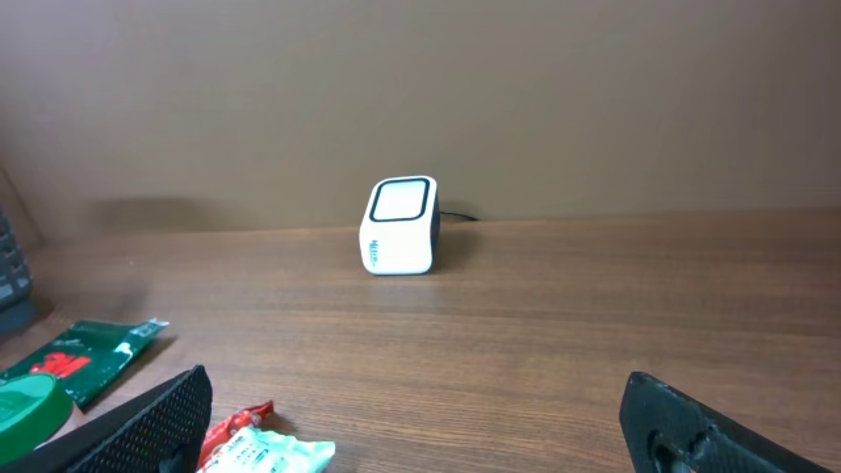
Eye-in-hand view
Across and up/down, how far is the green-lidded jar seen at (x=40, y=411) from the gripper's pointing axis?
0.248 m to the left, 0.150 m down.
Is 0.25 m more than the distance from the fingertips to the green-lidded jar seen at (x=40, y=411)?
Nope.
